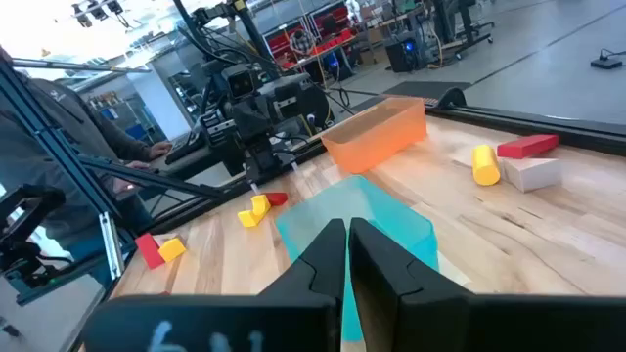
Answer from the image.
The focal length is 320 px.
the point at column 369, row 287 depth value (meters): 0.075
the point at column 262, row 181 depth value (meters): 0.753
the point at column 551, row 252 depth value (meters): 0.280
